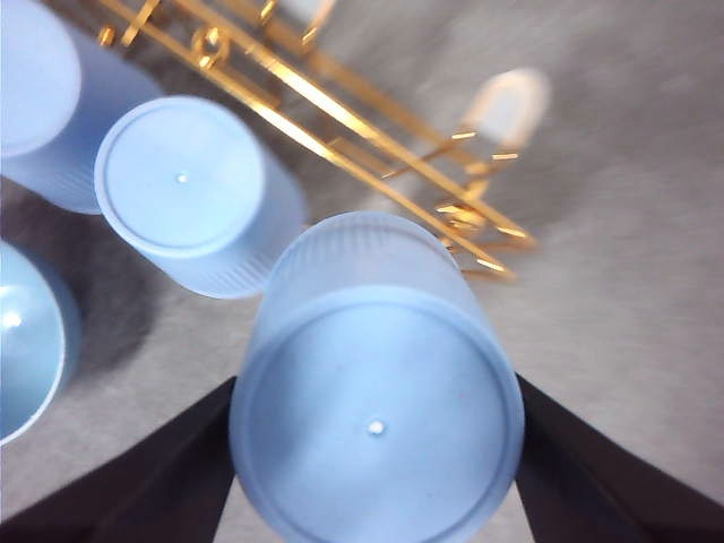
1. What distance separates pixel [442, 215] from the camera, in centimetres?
~32.2 centimetres
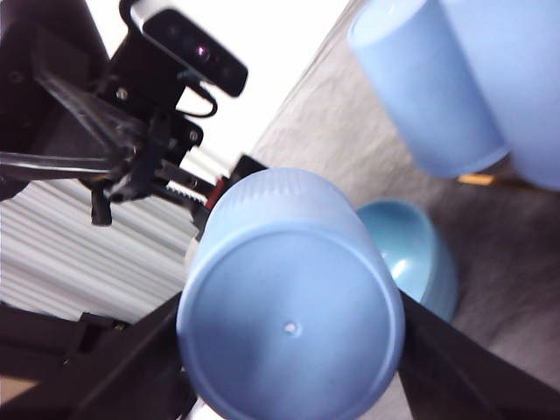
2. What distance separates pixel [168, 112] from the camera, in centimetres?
~24.2 centimetres
